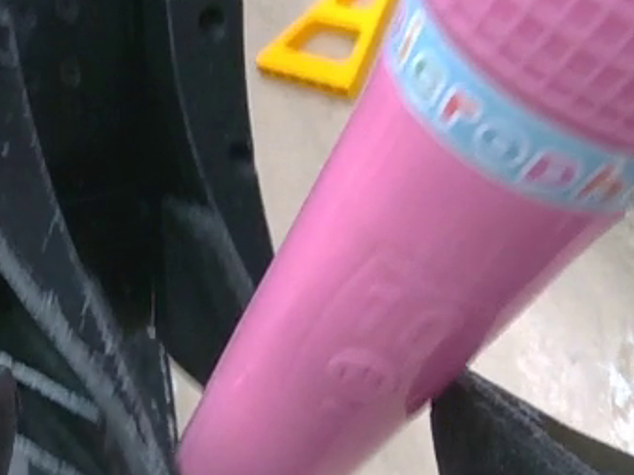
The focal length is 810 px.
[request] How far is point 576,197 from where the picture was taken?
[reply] 3.5 inches
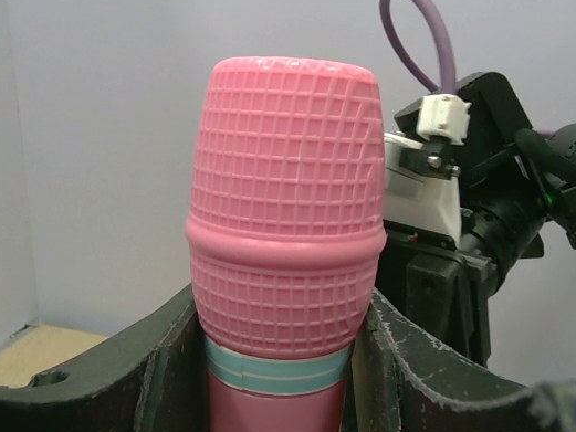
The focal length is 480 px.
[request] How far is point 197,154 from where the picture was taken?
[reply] 4.1 inches
